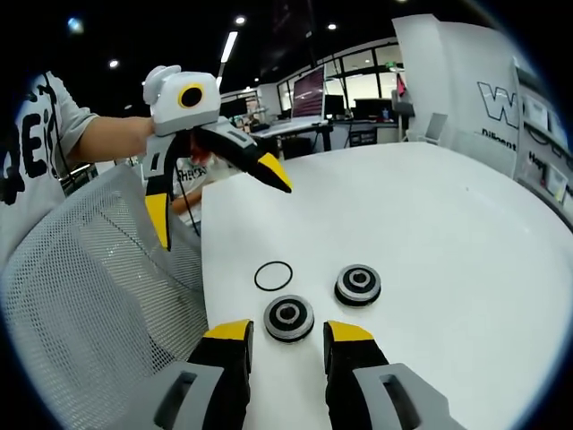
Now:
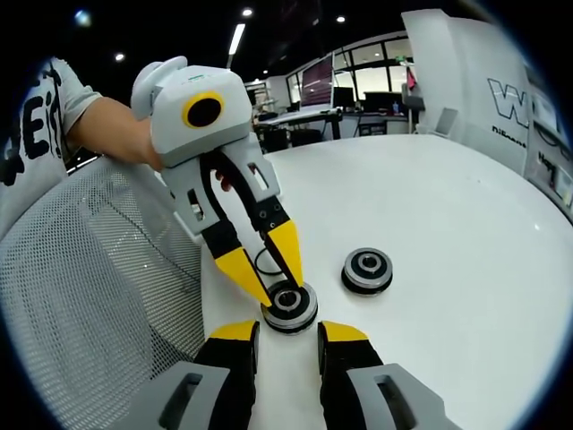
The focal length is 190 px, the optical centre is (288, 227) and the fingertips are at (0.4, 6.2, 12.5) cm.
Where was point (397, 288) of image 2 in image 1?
[385, 300]
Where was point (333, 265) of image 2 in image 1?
[326, 280]
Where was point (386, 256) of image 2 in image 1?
[375, 272]
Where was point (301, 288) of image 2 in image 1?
[299, 303]
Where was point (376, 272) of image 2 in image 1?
[366, 287]
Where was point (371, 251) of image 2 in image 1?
[361, 267]
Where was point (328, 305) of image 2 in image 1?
[322, 317]
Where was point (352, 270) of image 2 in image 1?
[344, 286]
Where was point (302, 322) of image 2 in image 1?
[301, 332]
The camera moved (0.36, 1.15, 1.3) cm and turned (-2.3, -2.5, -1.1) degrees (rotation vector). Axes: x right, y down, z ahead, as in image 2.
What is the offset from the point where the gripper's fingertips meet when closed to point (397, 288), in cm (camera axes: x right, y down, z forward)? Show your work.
Same point in image 1: (385, 300)
Lens distortion: too large to triangulate
Depth by eye ≈ 13.9 cm
Right of the camera ≈ 9.4 cm
Down from the camera ≈ 5.3 cm
From the fingertips = (right, down, depth) − fingertips = (9.4, 5.3, 13.9) − (0.4, 6.2, 12.5) = (9.0, -0.9, 1.4) cm
Between the fingers? no
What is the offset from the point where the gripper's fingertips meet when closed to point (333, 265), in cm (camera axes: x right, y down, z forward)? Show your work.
Same point in image 1: (326, 280)
Lens distortion: small
Corrected for the turn = (326, 280) rotated by (2.3, 2.5, 1.1) degrees = (333, 273)
Parallax in y = 273 − 265 = 8 px, too small to triangulate
Depth by eye ≈ 17.4 cm
Right of the camera = (x − centre x) × depth / focal length = (333 − 288) × 17.4 / 190 = 4.1 cm
Down from the camera = (y − centre y) × depth / focal length = (265 − 227) × 17.4 / 190 = 3.5 cm
From the fingertips = (right, down, depth) − fingertips = (4.1, 3.5, 17.4) − (0.4, 6.2, 12.5) = (3.7, -2.7, 4.9) cm
Between the fingers? no
